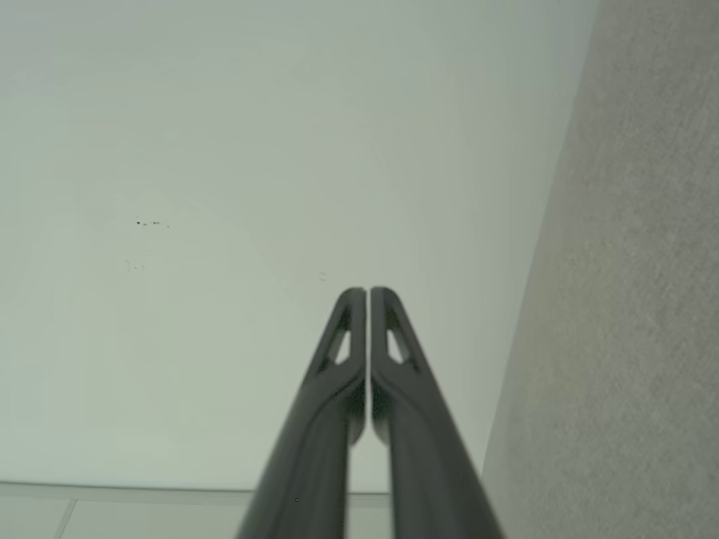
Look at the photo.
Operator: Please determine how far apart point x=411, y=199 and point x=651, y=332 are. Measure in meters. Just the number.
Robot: 0.439
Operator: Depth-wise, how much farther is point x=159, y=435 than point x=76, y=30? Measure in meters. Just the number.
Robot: 0.464
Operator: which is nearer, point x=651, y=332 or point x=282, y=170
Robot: point x=651, y=332
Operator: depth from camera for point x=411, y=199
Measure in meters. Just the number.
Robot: 0.651
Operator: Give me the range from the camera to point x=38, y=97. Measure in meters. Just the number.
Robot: 0.599
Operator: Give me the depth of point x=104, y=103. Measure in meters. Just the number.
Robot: 0.598
